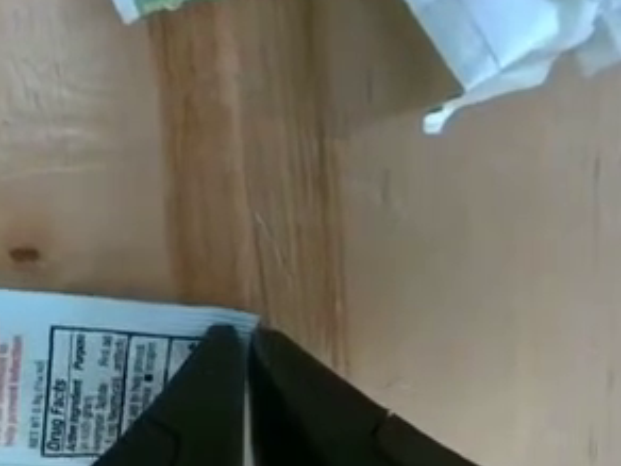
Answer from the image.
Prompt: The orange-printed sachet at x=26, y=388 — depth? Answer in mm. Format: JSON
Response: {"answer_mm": 104}

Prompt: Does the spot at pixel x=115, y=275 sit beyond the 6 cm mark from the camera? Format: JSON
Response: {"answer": true}

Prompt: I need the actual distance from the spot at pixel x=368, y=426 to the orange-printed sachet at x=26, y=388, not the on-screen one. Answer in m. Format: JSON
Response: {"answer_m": 0.058}

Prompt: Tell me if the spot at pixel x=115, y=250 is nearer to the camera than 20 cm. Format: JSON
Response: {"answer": true}

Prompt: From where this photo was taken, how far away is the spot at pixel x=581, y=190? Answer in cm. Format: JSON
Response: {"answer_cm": 10.9}

